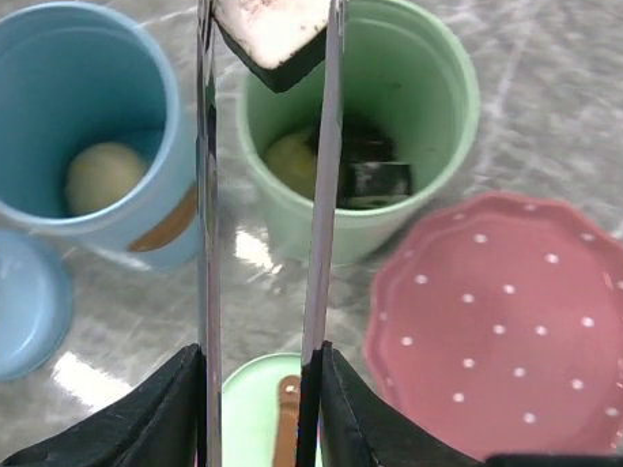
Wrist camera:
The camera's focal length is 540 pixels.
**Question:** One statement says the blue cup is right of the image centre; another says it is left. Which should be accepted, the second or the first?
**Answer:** the second

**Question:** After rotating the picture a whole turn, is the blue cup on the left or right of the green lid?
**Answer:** left

